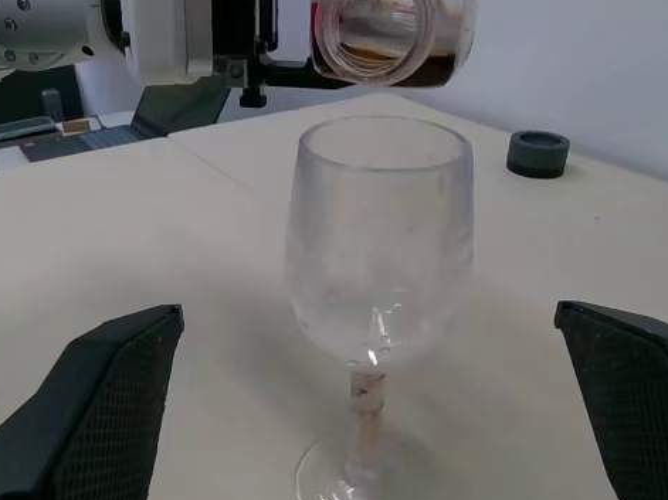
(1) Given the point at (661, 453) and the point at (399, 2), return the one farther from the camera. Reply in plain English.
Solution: The point at (399, 2) is further away.
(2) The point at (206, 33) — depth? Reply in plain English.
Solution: Around 20.2 cm.
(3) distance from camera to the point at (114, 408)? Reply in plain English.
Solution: 6.9 cm.
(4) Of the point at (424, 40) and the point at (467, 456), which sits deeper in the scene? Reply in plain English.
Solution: The farther one is the point at (467, 456).
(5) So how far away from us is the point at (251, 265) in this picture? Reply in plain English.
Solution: Close to 43.4 cm.
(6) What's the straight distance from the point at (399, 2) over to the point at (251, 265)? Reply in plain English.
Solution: The distance is about 28.9 cm.
